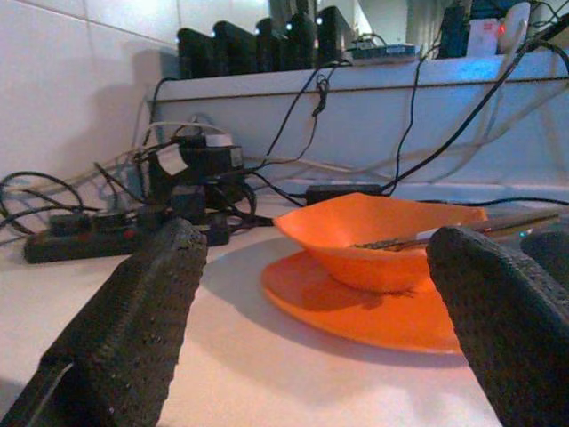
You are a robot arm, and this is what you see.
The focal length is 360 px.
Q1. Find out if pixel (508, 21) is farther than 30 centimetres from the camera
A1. Yes

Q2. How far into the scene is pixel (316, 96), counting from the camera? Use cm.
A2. Approx. 63.8 centimetres

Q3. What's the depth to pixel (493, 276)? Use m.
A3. Approx. 0.071 metres

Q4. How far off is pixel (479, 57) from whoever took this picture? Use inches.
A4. Approx. 21.1 inches

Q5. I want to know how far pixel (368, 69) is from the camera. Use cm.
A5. Approx. 58.5 centimetres

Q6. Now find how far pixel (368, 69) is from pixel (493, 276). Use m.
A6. Approx. 0.575 metres

